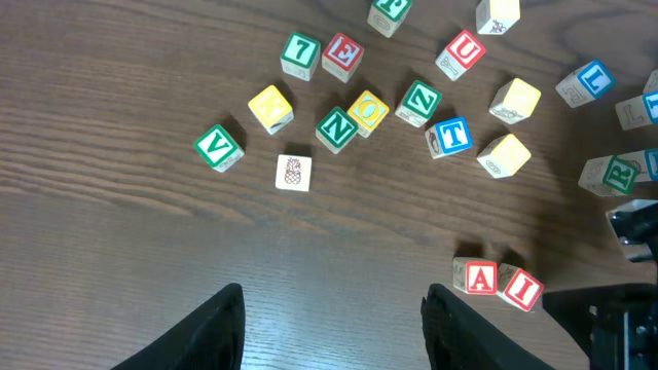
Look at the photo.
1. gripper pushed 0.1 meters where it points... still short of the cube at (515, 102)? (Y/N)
Y
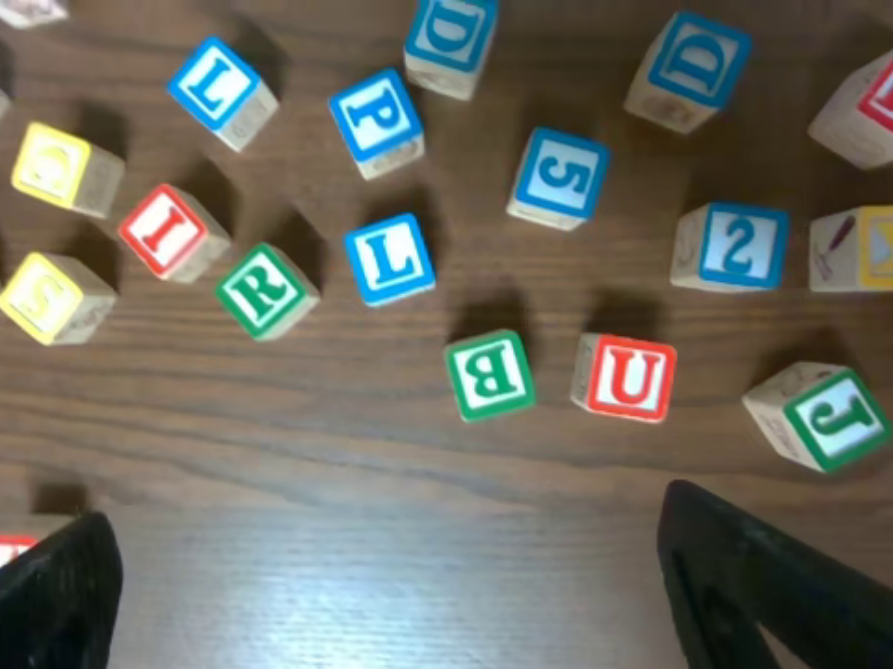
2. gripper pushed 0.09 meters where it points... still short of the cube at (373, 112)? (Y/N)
Y
